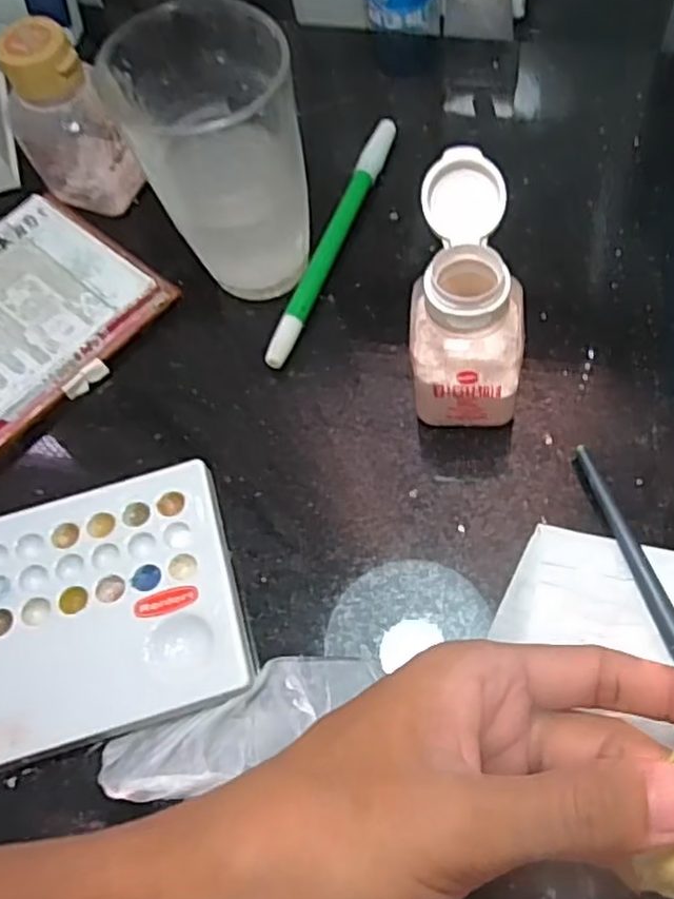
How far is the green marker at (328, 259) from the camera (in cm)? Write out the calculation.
Opposite edges: (391, 120), (269, 369)
True size parallel to the image plane ≈ 12.7 cm
Apparent size = √((391 - 269)² + (369 - 120)²) = 277 px
Focal length ≈ 710 px
Depth = focal length · true size / apparent size = 710 · 12.7 / 277 = 32.6 cm
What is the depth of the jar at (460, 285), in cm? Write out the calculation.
Opposite edges: (467, 145), (467, 428)
True size parallel to the image plane ≈ 10.7 cm
Apparent size = 428 - 145 = 283 px
Depth = focal length · true size / apparent size = 710 · 10.7 / 283 = 26.8 cm
